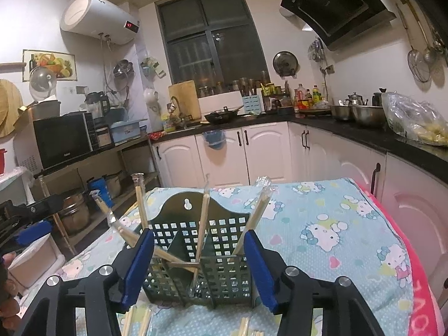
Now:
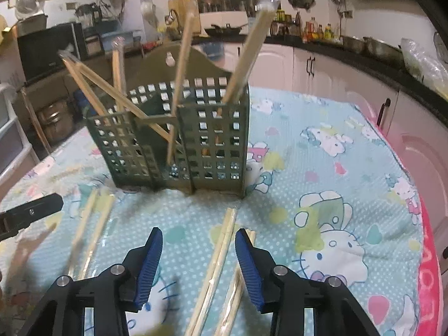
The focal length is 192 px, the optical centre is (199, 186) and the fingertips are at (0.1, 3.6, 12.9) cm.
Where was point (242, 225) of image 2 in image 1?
[254, 329]
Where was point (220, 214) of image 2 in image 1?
[237, 322]
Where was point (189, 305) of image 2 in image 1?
out of view
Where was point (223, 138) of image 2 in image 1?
[234, 267]
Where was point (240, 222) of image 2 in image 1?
[252, 327]
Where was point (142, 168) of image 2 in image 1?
[173, 291]
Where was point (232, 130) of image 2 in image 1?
[241, 261]
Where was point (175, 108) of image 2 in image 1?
[199, 258]
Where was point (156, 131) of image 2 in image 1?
[183, 268]
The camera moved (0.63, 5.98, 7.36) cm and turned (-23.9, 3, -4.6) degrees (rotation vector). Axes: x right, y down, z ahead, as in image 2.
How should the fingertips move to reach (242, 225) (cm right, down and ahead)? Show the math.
Same point in image 1: (254, 329)
Lens distortion: too large to triangulate
Depth by eye ~ 18.4 cm
Right of the camera ~ 4.3 cm
Down from the camera ~ 3.9 cm
From the fingertips = (right, down, depth) - fingertips = (4.3, 3.9, 18.4) - (0.1, 3.6, 12.9) = (4.2, 0.3, 5.5) cm
Would closing now pinch that exact spot? no
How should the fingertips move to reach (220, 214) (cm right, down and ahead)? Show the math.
Same point in image 1: (237, 322)
Lens distortion: too large to triangulate
Depth by eye ~ 19.7 cm
Right of the camera = (x - centre x) * depth / focal length = (220 - 199) * 19.7 / 192 = 2.2 cm
Down from the camera = (y - centre y) * depth / focal length = (214 - 186) * 19.7 / 192 = 2.9 cm
From the fingertips = (right, down, depth) - fingertips = (2.2, 2.9, 19.7) - (0.1, 3.6, 12.9) = (2.1, -0.7, 6.8) cm
Would closing now pinch that exact spot? no
